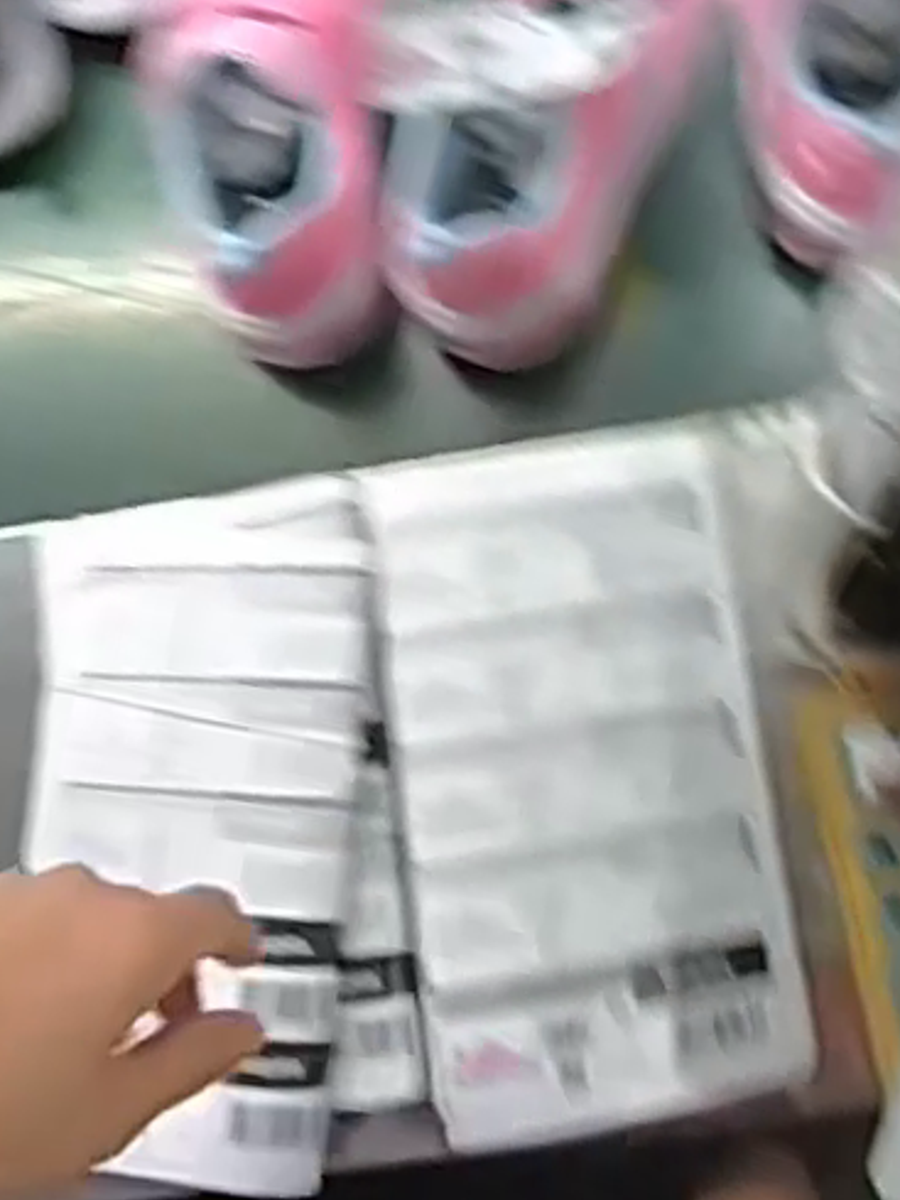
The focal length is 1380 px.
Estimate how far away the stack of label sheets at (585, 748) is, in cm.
52.2
